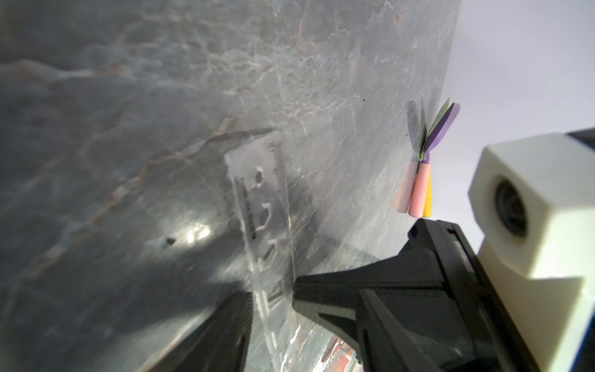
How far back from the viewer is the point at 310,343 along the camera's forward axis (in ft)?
0.577

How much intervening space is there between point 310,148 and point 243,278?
6.7cm

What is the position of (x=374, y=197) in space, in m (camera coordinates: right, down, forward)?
(0.079, 0.014, 0.220)

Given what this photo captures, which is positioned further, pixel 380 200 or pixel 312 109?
pixel 380 200

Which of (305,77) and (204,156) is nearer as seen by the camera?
(204,156)

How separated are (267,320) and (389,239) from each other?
278 mm

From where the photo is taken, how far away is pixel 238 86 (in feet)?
0.229

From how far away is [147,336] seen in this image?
65 millimetres

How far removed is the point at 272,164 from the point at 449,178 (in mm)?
529

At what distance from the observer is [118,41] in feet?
0.146

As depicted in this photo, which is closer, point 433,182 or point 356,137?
point 356,137

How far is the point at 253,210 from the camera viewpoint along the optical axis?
8.8 centimetres

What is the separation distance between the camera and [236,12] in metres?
0.063

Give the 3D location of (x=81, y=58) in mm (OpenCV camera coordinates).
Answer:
(-43, -23, 41)

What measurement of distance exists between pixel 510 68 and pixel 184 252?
1.781ft

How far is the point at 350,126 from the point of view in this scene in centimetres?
13.9

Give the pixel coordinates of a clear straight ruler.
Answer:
(257,193)

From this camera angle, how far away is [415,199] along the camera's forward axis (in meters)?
0.394
